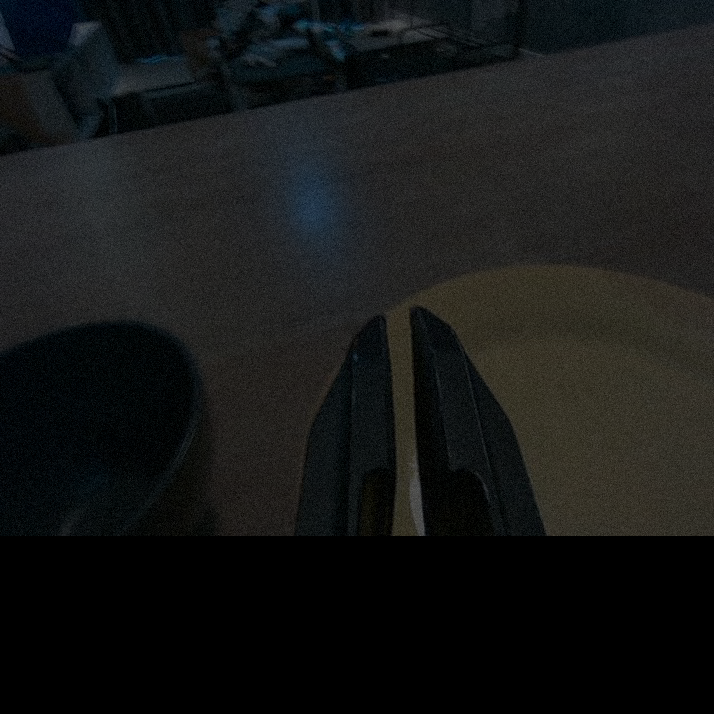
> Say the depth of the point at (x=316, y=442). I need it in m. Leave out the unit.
0.070
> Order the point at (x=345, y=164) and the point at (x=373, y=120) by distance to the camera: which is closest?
point at (x=345, y=164)
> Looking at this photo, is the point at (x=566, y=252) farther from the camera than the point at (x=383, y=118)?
nope
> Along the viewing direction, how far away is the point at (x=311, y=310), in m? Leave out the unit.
0.243
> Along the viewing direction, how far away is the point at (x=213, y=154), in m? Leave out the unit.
0.442
